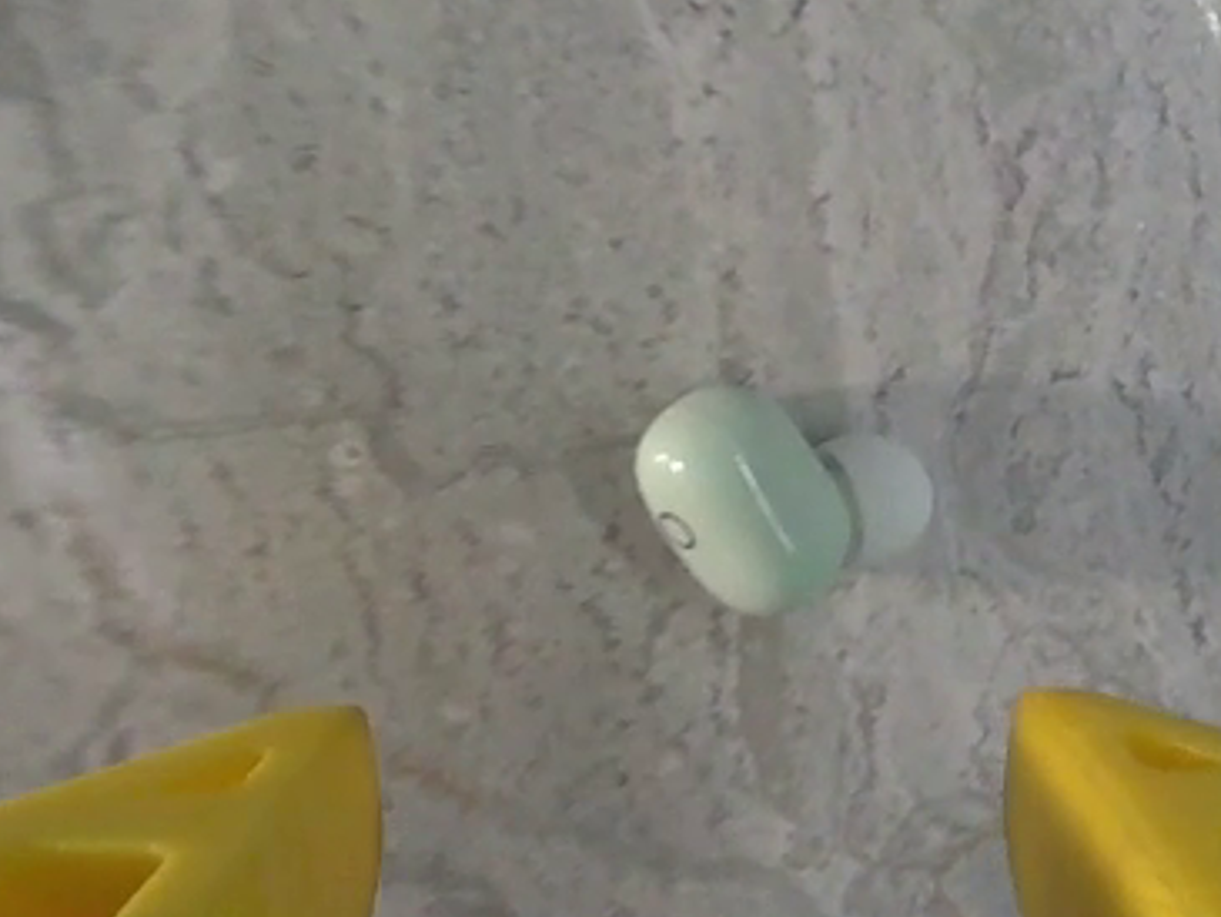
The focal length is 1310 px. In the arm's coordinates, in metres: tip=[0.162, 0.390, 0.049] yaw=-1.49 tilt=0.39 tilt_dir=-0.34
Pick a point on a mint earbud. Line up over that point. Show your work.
Mint earbud: pixel (754, 500)
Spot straight below the gripper: (636, 607)
Gap right in the picture ≈ 0.009 m
Gap up in the picture ≈ 0.012 m
Picture right, in the arm's axes = (cos(yaw), sin(yaw)) = (cos(-1.49), sin(-1.49)) = (0.081, -0.997)
Picture up, in the arm's axes = (-sin(yaw), cos(yaw)) = (0.997, 0.081)
Move = gap right × picture right + gap up × picture up = 0.009 × (0.081, -0.997) + 0.012 × (0.997, 0.081) = (0.013, -0.008) m
New position = tip + move = (0.162, 0.390) + (0.013, -0.008) = (0.175, 0.382) m
Distance to move = √(0.013² + (-0.008)²) = 0.015 m
Lined up already (within 0.02 m)? 0.015 < 0.02, so yes
